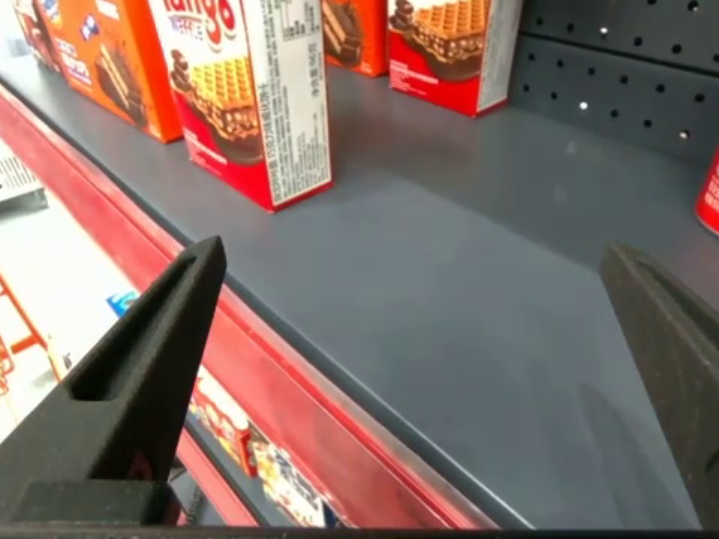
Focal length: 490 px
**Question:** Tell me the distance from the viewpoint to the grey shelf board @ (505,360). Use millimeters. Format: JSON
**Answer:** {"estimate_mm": 185}

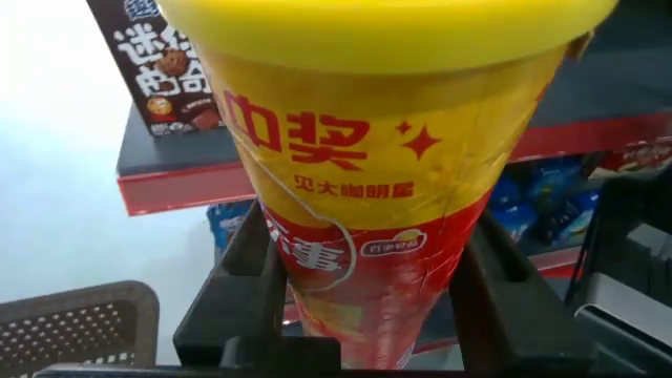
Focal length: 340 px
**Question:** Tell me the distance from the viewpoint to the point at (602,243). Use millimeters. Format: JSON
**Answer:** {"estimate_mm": 415}

